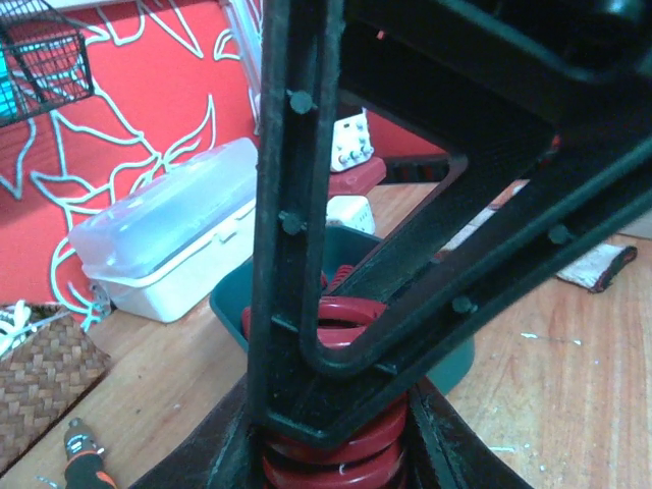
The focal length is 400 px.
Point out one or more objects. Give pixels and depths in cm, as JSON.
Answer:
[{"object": "white lidded box", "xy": [168, 239], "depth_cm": 47.4}, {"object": "teal tray", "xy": [229, 295], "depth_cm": 41.0}]

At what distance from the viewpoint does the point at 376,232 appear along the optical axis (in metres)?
0.540

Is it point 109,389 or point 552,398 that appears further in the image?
point 109,389

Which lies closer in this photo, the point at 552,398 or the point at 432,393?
the point at 432,393

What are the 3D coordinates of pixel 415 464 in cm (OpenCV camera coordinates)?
(1.6, 4.1, 7.6)

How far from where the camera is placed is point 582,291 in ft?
1.118

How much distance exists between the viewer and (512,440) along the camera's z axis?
250 mm

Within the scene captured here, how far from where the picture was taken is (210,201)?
0.522 m

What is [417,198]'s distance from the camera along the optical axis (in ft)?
1.959

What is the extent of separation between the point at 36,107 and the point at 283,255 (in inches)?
19.28

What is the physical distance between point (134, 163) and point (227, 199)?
0.659ft

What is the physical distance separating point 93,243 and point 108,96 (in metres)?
0.254

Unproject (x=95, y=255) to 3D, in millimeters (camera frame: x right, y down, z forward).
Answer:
(-291, 7, 482)

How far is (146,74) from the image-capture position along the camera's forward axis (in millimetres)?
627

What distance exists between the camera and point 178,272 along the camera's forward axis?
0.480m

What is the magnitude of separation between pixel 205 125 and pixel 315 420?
74.4cm

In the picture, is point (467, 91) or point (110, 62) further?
point (110, 62)

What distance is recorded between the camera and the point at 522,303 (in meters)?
0.350
